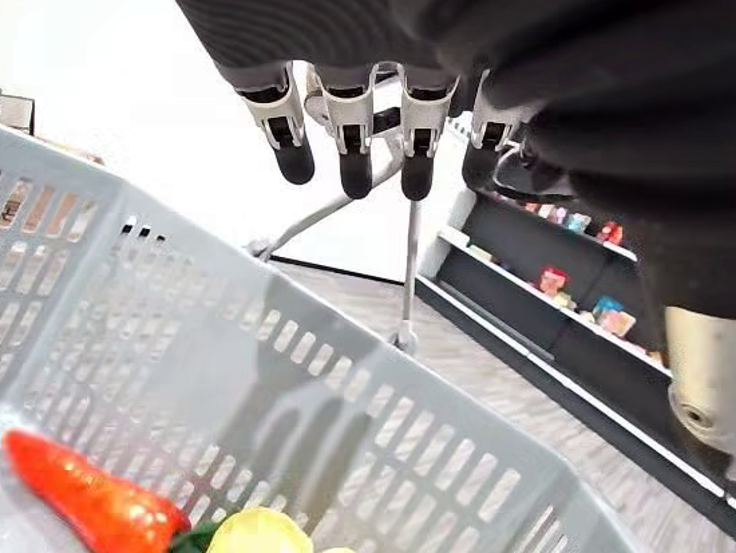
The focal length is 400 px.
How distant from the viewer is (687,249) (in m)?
0.073

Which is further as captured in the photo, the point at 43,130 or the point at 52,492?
the point at 43,130

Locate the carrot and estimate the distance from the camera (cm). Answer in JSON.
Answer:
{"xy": [87, 506], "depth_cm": 23.2}

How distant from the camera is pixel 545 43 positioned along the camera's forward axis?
0.206 ft

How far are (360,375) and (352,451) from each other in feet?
0.144

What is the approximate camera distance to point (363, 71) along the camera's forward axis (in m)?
0.129

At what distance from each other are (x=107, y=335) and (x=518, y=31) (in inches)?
12.20

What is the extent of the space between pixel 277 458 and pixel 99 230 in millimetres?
194

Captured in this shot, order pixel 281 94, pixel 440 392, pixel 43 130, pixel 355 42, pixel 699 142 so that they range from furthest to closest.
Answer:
pixel 43 130
pixel 440 392
pixel 281 94
pixel 355 42
pixel 699 142

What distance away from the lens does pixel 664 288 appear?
86 mm

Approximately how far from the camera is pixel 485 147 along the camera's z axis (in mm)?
188

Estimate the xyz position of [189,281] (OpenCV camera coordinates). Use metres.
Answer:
(-0.115, 0.004, 0.273)

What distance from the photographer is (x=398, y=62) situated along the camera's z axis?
0.292 ft

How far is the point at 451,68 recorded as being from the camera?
78 millimetres

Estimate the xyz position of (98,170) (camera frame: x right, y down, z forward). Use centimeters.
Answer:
(-16.9, -6.6, 27.1)

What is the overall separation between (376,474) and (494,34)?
0.727ft

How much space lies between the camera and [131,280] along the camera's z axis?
0.936 feet

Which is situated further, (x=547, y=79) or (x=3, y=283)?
(x=3, y=283)
